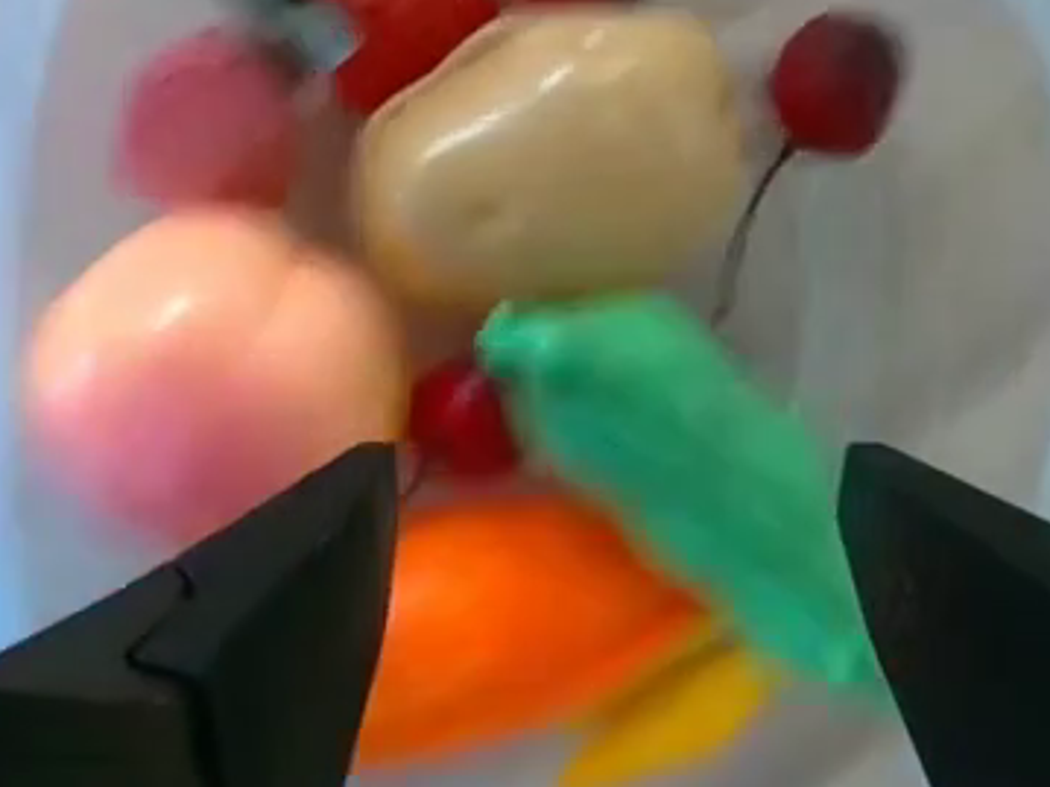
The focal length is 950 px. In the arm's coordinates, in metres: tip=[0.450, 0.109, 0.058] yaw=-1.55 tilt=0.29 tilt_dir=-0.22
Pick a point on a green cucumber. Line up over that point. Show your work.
Green cucumber: at (694, 481)
Where the gripper would land: (615, 455)
Gap right in the picture ~ 0.011 m
Gap up in the picture ~ -0.003 m
Picture right, in the arm's axes = (cos(yaw), sin(yaw)) = (cos(-1.55), sin(-1.55)) = (0.021, -1.000)
Picture up, in the arm's axes = (-sin(yaw), cos(yaw)) = (1.000, 0.021)
Move = gap right * picture right + gap up * picture up = 0.011 * (0.021, -1.000) + (-0.003) * (1.000, 0.021) = (-0.003, -0.011) m
Target = tip + move = (0.450, 0.109) + (-0.003, -0.011) = (0.447, 0.098) m
Length of the move = sqrt((-0.003)**2 + (-0.011)**2) = 0.011 m
Already lined up (within 0.02 m)? 0.011 < 0.02, so yes
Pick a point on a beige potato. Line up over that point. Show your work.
Beige potato: at (542, 156)
Where the gripper would land: (615, 455)
Gap right in the picture ~ -0.009 m
Gap up in the picture ~ 0.042 m
Picture right, in the arm's axes = (cos(yaw), sin(yaw)) = (cos(-1.55), sin(-1.55)) = (0.021, -1.000)
Picture up, in the arm's axes = (-sin(yaw), cos(yaw)) = (1.000, 0.021)
Move = gap right * picture right + gap up * picture up = -0.009 * (0.021, -1.000) + 0.042 * (1.000, 0.021) = (0.042, 0.010) m
Target = tip + move = (0.450, 0.109) + (0.042, 0.010) = (0.492, 0.119) m
Length of the move = sqrt(0.042**2 + 0.010**2) = 0.043 m
Already lined up (within 0.02 m)? 0.043 >= 0.02, so no
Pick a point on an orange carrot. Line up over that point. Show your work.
Orange carrot: at (492, 653)
Where the gripper would land: (615, 455)
Gap right in the picture ~ -0.018 m
Gap up in the picture ~ -0.030 m
Picture right, in the arm's axes = (cos(yaw), sin(yaw)) = (cos(-1.55), sin(-1.55)) = (0.021, -1.000)
Picture up, in the arm's axes = (-sin(yaw), cos(yaw)) = (1.000, 0.021)
Move = gap right * picture right + gap up * picture up = -0.018 * (0.021, -1.000) + (-0.030) * (1.000, 0.021) = (-0.030, 0.017) m
Target = tip + move = (0.450, 0.109) + (-0.030, 0.017) = (0.420, 0.126) m
Length of the move = sqrt((-0.030)**2 + 0.017**2) = 0.034 m
Already lined up (within 0.02 m)? 0.034 >= 0.02, so no
